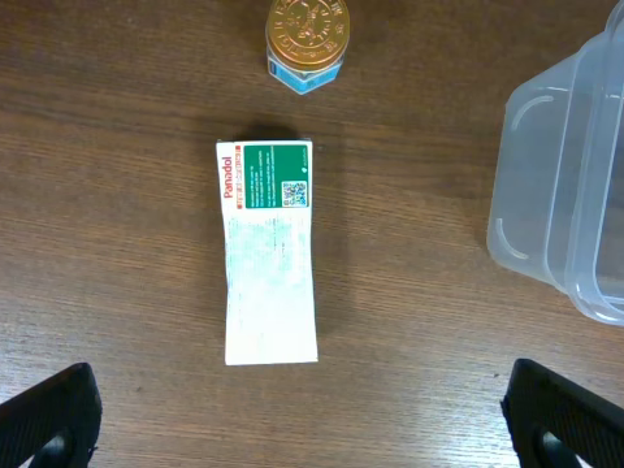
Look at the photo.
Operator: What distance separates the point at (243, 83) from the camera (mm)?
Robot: 247 millimetres
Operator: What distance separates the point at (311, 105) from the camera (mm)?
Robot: 251 millimetres
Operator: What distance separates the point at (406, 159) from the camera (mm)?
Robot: 257 millimetres
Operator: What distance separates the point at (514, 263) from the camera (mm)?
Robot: 254 millimetres
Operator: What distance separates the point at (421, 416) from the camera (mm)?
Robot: 269 millimetres
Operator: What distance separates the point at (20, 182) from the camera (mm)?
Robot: 242 millimetres
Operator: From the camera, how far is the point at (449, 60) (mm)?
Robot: 255 millimetres
